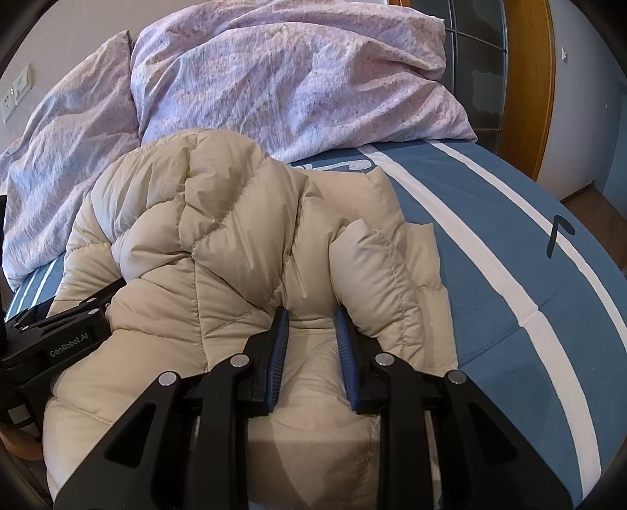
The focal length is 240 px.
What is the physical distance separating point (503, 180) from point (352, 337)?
1.086 ft

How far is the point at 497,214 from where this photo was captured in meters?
0.202

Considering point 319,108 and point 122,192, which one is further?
point 319,108

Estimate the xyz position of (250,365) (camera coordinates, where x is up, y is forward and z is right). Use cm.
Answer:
(-3.7, 7.4, -2.1)

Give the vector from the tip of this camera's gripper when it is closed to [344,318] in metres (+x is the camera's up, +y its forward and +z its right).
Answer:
(0.008, -0.025, 0.014)

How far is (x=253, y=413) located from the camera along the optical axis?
63 mm

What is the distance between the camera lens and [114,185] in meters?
0.119

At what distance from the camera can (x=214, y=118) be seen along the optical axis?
0.277m

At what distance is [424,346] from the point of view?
0.097 m

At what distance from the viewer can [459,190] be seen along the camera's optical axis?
241 millimetres

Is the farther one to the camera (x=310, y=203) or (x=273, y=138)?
(x=273, y=138)

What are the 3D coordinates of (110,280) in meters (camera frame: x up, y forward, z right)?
(-0.020, 0.136, -0.155)

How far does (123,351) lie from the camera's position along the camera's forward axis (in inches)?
3.17

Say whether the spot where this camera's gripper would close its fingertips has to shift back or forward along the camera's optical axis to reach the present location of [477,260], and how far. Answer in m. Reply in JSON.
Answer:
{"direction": "forward", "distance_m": 0.037}

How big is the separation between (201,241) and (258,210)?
3.2 cm

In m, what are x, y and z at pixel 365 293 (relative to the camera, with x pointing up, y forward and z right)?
(-0.016, 0.099, 0.022)

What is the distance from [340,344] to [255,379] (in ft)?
0.137

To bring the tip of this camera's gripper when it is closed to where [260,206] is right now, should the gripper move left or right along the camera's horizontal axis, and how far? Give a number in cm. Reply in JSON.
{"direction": "left", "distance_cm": 2.6}

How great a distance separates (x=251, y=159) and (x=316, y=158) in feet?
0.754

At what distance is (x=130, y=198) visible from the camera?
0.114 m

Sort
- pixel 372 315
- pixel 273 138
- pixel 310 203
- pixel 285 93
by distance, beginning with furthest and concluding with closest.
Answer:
1. pixel 273 138
2. pixel 285 93
3. pixel 310 203
4. pixel 372 315

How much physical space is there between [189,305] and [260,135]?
0.277 m

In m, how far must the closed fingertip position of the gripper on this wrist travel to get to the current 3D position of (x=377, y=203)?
0.078

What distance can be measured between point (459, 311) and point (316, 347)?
104 millimetres

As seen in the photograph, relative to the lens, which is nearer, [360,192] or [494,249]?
[360,192]

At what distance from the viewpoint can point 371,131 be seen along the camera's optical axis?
1.024ft

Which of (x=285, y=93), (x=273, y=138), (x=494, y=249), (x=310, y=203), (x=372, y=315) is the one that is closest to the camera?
(x=372, y=315)
